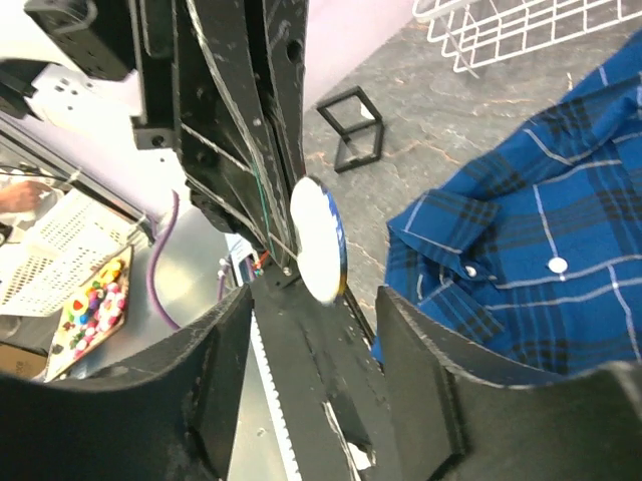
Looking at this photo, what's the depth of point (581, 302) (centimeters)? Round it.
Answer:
30 centimeters
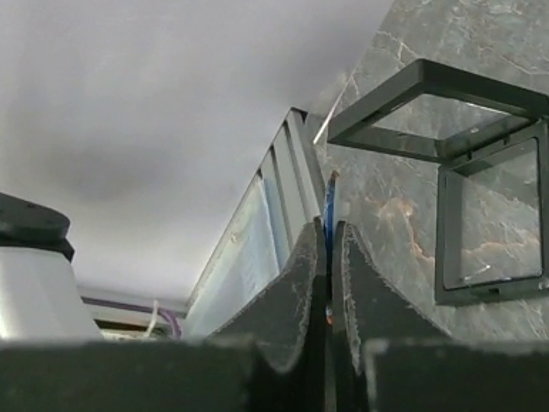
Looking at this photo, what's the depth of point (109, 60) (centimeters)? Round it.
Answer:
47 centimeters
